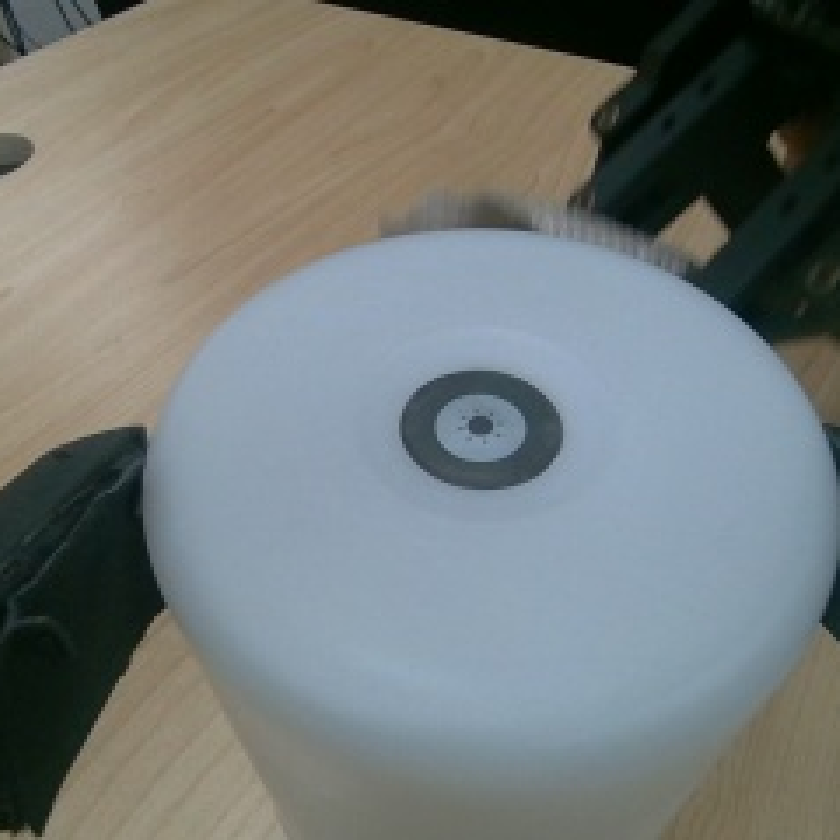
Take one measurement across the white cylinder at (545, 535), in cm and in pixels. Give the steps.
True size ≈ 6.6 cm
Opposite edges: (148, 535), (838, 535)
Size in pixels = 838 − 148 = 690 px
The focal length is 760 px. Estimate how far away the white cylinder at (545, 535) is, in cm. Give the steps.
Distance = focal length × true size / size in pixels = 760 × 6.6 / 690 = 7.3 cm
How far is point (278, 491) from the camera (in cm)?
7.3
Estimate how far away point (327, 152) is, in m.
0.368
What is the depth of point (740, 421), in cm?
7.8
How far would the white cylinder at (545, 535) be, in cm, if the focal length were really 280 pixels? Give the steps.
Distance = focal length × true size / size in pixels = 280 × 6.6 / 690 = 2.7 cm
